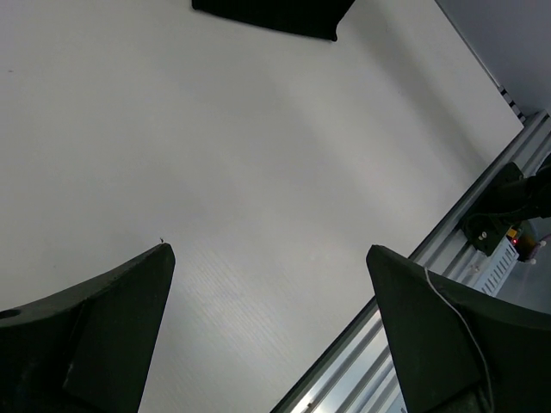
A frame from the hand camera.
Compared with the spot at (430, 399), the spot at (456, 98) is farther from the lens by 506 mm.
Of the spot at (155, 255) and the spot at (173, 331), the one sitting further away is the spot at (173, 331).
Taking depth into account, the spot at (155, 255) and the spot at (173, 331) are 226 mm apart.
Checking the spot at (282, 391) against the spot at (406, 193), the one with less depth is the spot at (282, 391).
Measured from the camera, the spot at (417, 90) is 558 mm away.
